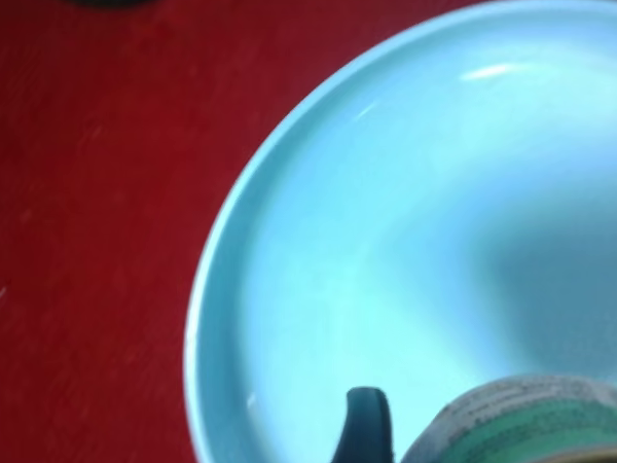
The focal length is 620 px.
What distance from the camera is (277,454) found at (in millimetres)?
202

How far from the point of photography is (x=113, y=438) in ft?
0.722

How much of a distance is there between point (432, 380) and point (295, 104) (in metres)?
0.101

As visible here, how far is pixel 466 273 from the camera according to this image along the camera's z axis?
202mm

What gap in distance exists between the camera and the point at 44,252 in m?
0.216

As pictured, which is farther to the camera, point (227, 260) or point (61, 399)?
point (61, 399)

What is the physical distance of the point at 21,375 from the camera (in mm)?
220

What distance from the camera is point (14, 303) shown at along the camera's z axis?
0.716 feet

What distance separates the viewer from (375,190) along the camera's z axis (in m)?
0.201

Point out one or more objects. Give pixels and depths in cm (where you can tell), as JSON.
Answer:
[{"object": "plate", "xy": [390, 218], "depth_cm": 20.2}, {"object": "can", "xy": [523, 428]}]

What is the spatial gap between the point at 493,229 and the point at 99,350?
0.456ft

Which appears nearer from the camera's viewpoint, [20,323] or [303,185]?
[303,185]

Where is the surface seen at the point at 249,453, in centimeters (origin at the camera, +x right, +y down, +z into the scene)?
(-1.9, 7.0, 19.7)

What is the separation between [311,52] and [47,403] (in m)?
0.150

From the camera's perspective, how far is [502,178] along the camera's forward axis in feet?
0.651

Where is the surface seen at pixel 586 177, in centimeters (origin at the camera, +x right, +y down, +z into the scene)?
(8.7, -1.7, 19.7)

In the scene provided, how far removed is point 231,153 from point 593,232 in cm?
11.9
